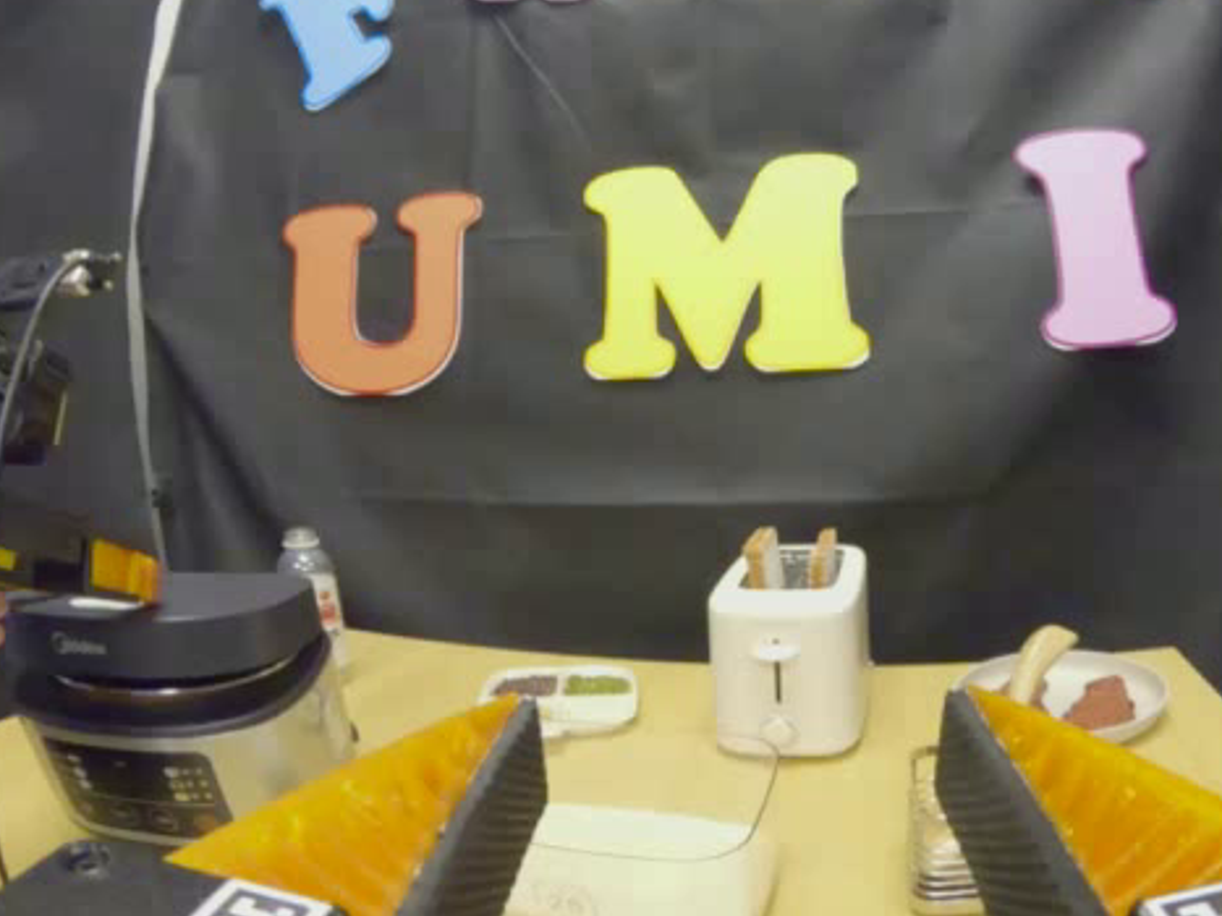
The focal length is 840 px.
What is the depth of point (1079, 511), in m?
0.946
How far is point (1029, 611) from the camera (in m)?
0.954
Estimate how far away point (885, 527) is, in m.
0.993
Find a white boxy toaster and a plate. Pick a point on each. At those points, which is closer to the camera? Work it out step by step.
White boxy toaster: at (781, 632), depth ≈ 66.0 cm
Plate: at (1084, 666), depth ≈ 76.1 cm
Compare the depths: 66.0 < 76.1
Closer to the camera: white boxy toaster
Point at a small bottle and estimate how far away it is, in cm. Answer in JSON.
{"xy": [304, 548], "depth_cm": 81.2}
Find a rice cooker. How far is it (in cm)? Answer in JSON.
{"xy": [129, 679], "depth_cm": 37.4}
